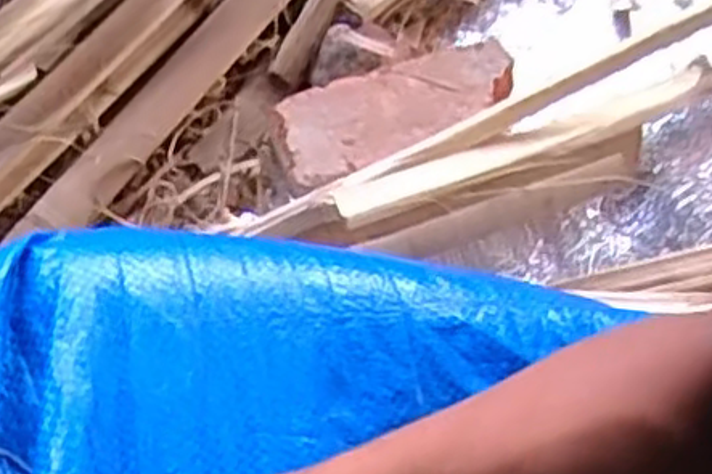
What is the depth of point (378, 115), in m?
0.618
